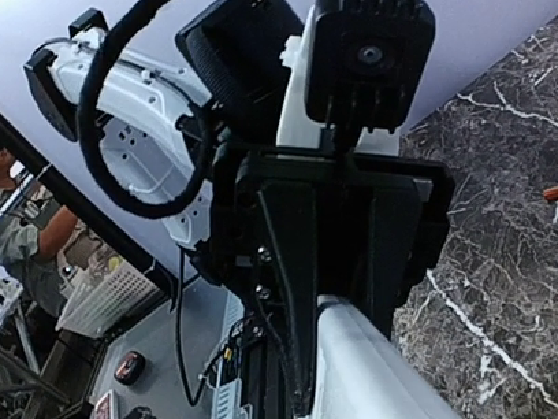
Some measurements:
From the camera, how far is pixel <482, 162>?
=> Roughly 0.528 m
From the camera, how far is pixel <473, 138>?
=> Roughly 0.572 m
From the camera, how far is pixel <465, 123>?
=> Roughly 0.613 m
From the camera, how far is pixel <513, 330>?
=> Roughly 0.342 m
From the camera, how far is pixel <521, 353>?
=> Roughly 0.322 m
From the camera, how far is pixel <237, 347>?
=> Roughly 0.619 m
